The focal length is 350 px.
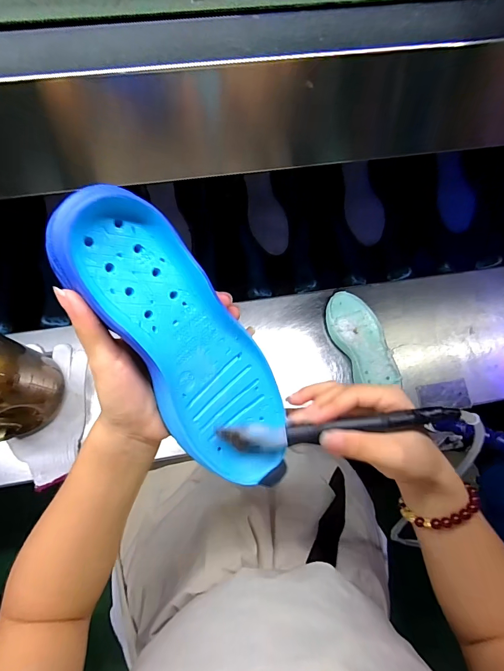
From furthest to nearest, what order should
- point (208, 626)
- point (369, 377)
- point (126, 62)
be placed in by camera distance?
1. point (369, 377)
2. point (208, 626)
3. point (126, 62)

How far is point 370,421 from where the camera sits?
25.7cm

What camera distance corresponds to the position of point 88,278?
0.22 metres

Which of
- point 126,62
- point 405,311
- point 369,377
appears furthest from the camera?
point 405,311

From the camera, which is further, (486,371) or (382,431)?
(486,371)

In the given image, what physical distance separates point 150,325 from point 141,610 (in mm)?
377

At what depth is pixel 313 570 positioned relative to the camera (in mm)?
288

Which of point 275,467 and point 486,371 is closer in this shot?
point 275,467

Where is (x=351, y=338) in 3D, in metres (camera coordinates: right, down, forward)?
(0.164, 0.006, 0.583)

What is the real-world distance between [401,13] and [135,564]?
0.63 m

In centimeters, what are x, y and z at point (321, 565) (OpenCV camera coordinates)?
(5.8, 19.3, 29.6)

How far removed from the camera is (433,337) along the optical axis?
61.6cm

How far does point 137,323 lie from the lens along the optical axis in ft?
0.79

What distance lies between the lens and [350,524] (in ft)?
1.55

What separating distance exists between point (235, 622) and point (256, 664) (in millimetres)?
45

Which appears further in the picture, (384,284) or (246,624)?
(384,284)

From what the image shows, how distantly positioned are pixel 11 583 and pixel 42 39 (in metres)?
0.39

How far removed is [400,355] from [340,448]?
40.4cm

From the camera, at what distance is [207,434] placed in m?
0.27

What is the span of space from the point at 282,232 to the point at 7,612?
0.64 metres

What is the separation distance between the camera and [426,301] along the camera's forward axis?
634 millimetres

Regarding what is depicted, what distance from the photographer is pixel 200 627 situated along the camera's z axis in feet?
0.83

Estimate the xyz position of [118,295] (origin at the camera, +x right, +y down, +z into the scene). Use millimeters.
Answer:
(-87, -26, 232)
